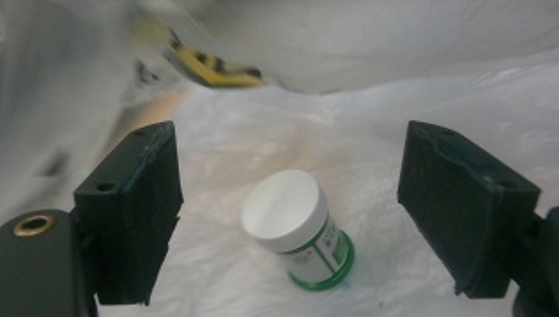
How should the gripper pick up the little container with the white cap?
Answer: Gently, by its sides
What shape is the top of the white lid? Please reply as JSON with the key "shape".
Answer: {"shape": "round"}
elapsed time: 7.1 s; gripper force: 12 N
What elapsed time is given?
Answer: 7.1 s
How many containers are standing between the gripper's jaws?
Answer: There is one container between the jaws.
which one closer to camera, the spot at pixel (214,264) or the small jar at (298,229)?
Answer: The small jar at (298,229).
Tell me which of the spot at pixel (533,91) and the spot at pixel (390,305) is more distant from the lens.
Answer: The spot at pixel (533,91).
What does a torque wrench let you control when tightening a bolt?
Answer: How much torque is applied
